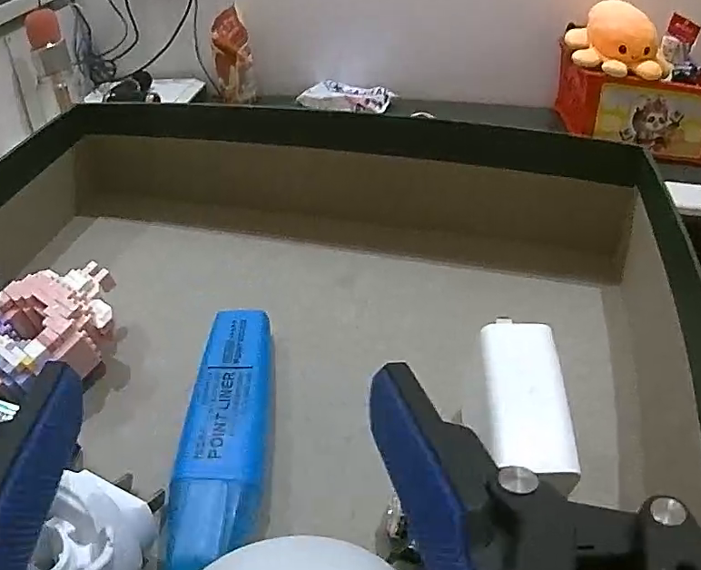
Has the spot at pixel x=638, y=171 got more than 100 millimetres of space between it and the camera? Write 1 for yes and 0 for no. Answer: 1
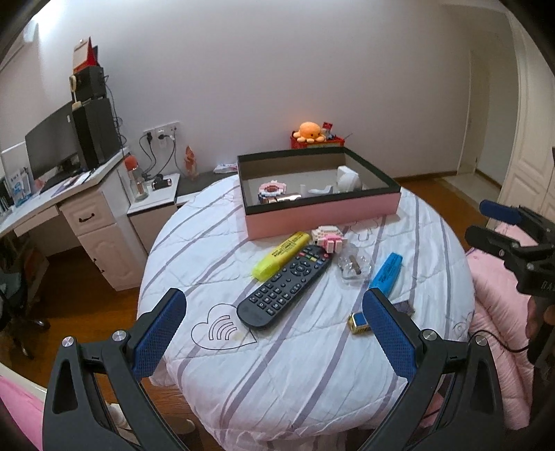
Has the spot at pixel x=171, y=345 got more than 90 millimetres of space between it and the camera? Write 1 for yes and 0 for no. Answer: 1
